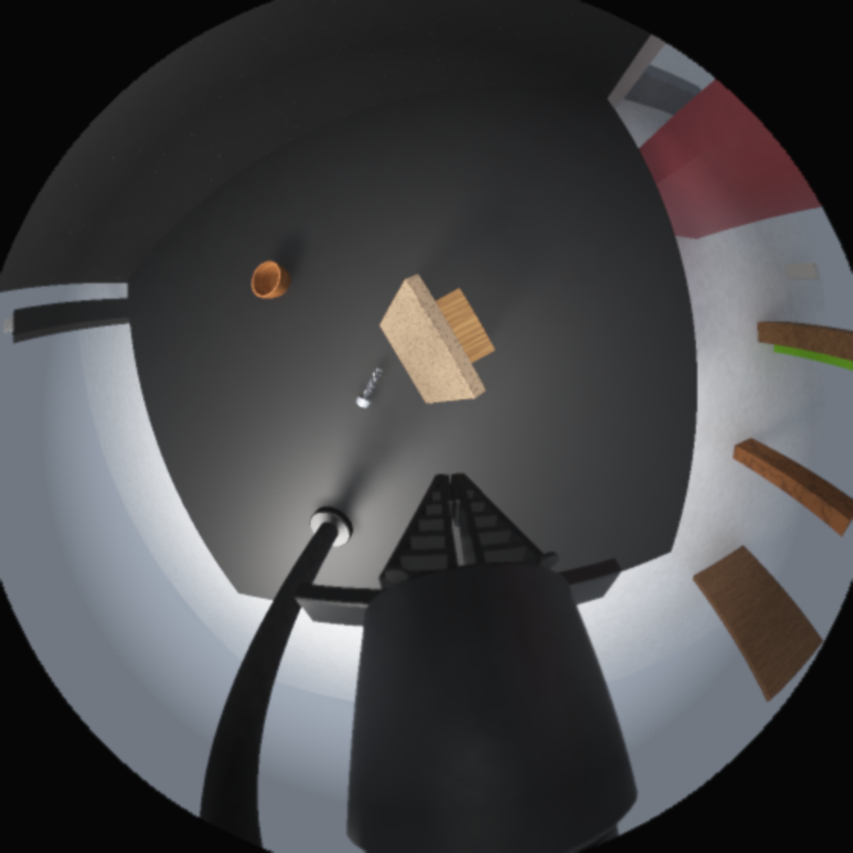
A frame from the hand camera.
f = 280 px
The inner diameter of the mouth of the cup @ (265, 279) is 5 cm.
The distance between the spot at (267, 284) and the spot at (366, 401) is 28 cm.
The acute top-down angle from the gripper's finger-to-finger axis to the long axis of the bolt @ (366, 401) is 59 degrees.
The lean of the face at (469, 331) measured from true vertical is 90 degrees.
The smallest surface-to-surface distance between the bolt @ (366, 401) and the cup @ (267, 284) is 21 cm.
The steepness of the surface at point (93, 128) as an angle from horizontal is 90 degrees.
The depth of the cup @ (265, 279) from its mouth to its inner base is 4 cm.
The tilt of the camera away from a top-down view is 18 degrees.
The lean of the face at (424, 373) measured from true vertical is 28 degrees.
